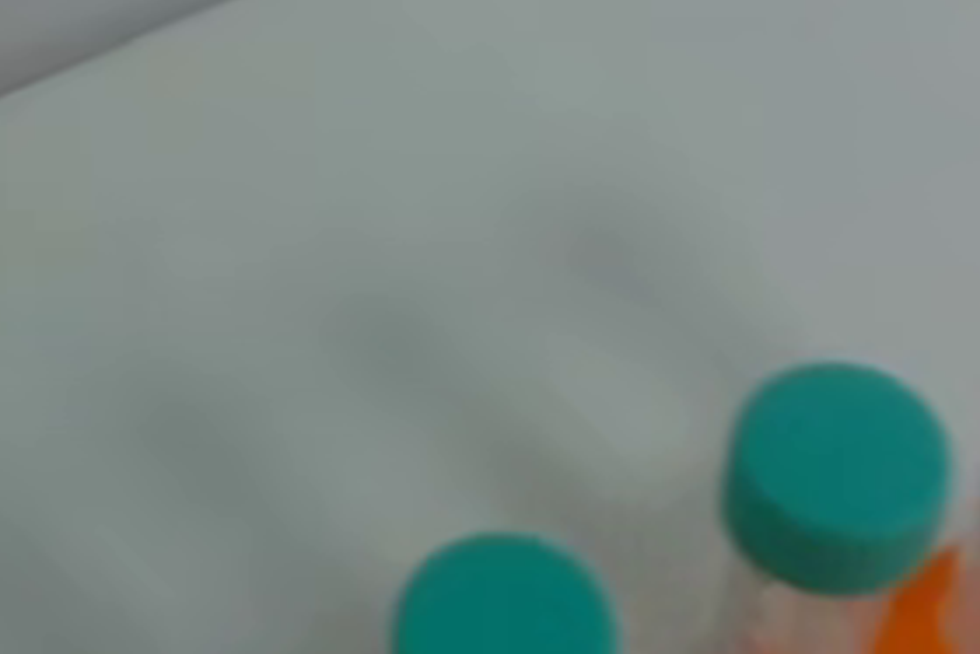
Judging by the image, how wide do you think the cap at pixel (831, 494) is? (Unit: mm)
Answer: Roughly 19 mm.
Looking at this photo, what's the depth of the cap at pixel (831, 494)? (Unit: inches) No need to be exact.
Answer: It's about 8 in away.
